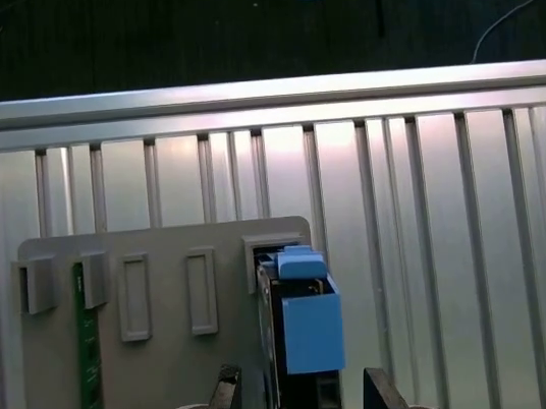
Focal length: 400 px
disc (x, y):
Disc not found
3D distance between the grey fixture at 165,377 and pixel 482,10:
53.6 in
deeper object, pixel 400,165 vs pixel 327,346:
Pixel 400,165
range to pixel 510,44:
47.3 in
